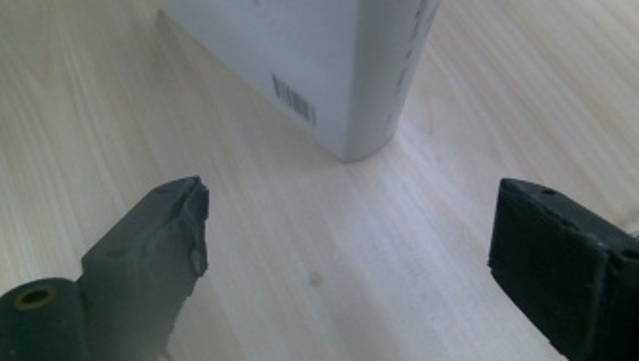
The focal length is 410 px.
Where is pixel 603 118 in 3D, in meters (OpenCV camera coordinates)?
(0.146, -0.032, 0.214)

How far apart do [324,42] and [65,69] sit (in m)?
0.17

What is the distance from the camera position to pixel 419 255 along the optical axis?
0.19 m

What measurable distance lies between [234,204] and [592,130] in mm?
184

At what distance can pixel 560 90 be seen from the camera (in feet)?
0.72

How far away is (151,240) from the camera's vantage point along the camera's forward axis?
0.226ft

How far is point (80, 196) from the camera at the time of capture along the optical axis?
202 millimetres

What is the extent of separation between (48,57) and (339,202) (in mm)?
185

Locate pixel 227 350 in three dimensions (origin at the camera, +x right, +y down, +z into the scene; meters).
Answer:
(-0.040, 0.073, 0.177)

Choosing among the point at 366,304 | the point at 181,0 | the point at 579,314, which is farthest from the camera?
the point at 181,0

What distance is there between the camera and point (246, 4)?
161mm

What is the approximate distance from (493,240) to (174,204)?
70 mm

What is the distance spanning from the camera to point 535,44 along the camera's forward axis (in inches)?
9.05

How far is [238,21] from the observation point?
17.7 centimetres

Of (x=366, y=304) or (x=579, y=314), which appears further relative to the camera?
(x=366, y=304)

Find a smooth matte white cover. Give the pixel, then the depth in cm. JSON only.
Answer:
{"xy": [309, 27], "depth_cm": 14.0}

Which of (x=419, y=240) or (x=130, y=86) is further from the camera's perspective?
(x=130, y=86)

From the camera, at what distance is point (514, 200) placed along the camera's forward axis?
8.7cm
